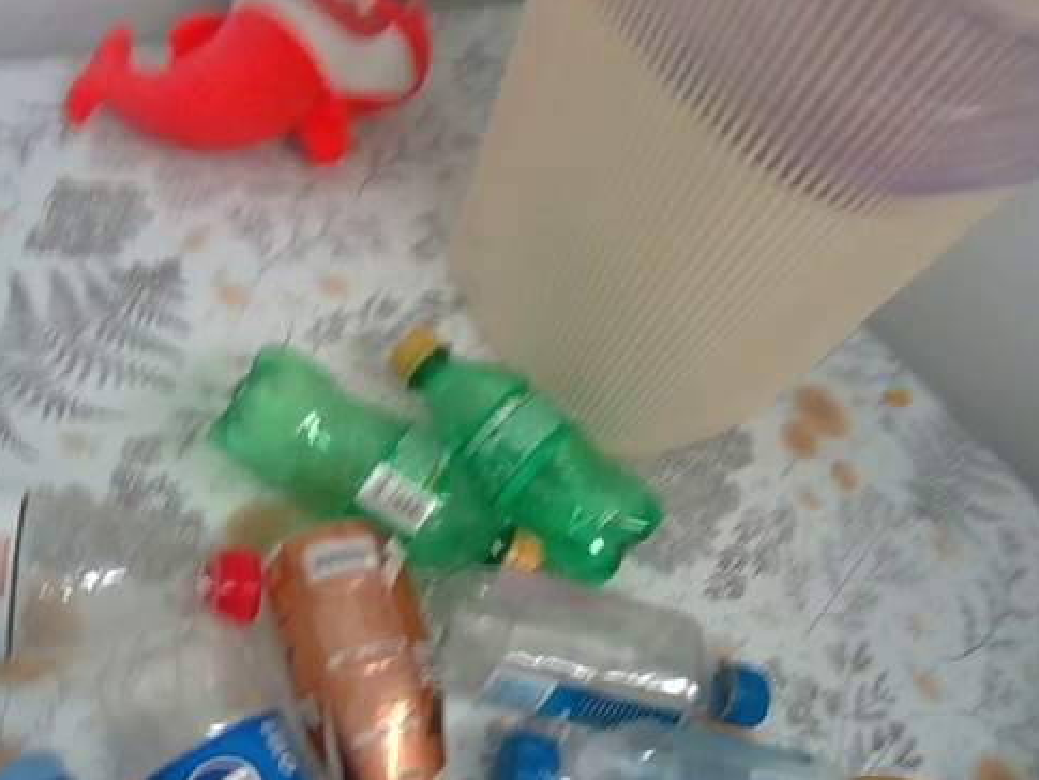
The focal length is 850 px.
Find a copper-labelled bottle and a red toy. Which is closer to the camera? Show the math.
Copper-labelled bottle: pixel (365, 682), depth ≈ 31.8 cm
Red toy: pixel (245, 73), depth ≈ 47.7 cm
Compare the depths: 31.8 < 47.7
Closer: copper-labelled bottle
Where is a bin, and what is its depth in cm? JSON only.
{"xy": [673, 275], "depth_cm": 38.6}
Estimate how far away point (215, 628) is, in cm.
32.8
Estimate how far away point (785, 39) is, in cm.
29.6
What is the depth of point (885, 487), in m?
0.58
